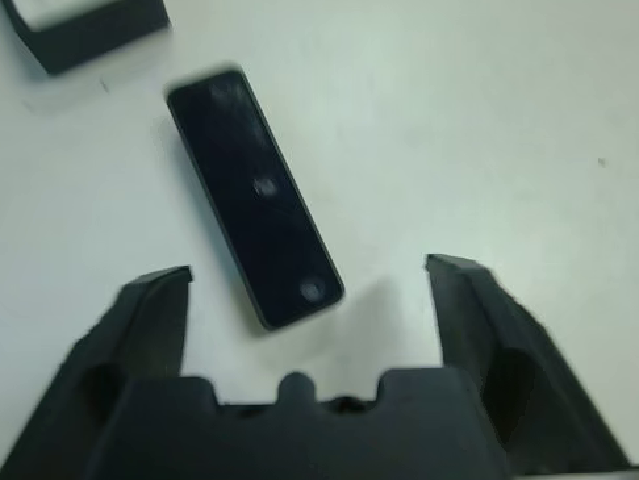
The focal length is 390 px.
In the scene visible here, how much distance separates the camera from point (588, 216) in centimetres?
14.9

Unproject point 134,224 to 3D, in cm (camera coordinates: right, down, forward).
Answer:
(-6.4, -0.5, 13.5)

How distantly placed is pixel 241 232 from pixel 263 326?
31mm

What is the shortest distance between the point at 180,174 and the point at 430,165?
3.59 inches

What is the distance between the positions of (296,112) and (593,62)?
0.402 ft

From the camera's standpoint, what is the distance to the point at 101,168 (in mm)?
139

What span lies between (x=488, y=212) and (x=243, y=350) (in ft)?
0.33

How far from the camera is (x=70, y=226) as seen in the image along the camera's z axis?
132mm

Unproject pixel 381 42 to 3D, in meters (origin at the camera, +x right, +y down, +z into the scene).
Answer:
(0.024, -0.077, 0.163)

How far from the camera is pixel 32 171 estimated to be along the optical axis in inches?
5.39

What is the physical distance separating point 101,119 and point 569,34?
18.7cm

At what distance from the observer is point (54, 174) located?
0.14 metres

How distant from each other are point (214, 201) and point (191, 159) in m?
0.02

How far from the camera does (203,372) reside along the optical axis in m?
0.12

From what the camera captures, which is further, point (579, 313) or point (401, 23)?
point (401, 23)

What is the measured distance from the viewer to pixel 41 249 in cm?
12.9

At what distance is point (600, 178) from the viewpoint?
154mm

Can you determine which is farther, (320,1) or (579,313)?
(320,1)

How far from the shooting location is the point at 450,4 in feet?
0.56

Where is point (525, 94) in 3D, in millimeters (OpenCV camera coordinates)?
(80, -56, 162)
